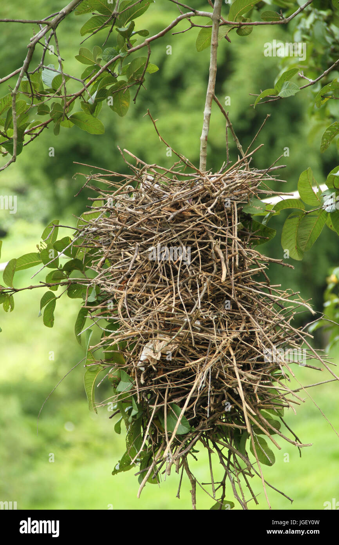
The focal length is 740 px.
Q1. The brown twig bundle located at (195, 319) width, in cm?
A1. 33.3 cm

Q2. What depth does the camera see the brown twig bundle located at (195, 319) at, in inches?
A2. 43.2 in

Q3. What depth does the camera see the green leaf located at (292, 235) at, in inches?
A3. 52.3 in

